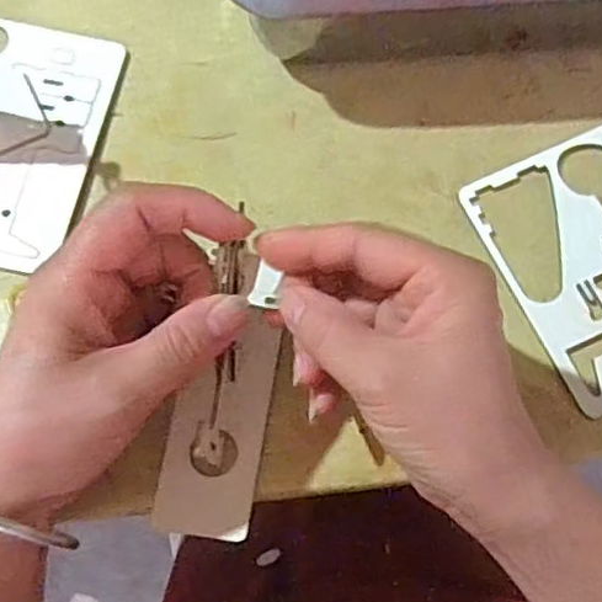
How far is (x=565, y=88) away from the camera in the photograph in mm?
426

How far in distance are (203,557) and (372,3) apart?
1.560 ft

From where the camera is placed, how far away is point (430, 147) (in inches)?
16.07

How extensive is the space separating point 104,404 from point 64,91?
21.7 centimetres

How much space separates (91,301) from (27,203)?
0.139 meters

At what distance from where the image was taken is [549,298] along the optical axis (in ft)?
1.213

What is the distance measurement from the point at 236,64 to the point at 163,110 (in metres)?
0.049

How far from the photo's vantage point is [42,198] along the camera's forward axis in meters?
0.396

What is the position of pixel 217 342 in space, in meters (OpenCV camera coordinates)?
(-0.034, 0.019, 0.295)

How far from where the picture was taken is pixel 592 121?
16.37 inches

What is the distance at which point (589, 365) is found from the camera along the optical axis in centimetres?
35.4

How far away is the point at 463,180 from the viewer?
398mm

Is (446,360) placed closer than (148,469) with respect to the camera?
Yes

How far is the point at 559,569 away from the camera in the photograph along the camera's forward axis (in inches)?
10.31

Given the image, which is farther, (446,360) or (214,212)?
(214,212)

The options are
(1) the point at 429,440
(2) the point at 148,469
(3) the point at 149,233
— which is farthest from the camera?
(2) the point at 148,469

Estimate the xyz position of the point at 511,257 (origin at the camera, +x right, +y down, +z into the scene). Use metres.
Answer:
(0.112, -0.021, 0.381)

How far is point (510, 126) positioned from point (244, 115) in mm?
149

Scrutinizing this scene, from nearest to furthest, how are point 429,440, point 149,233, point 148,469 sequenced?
point 429,440 < point 149,233 < point 148,469

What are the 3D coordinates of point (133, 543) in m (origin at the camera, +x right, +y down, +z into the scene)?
(-0.245, 0.357, 1.009)

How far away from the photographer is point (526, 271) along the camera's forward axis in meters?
0.377

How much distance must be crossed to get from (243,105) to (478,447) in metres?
0.248
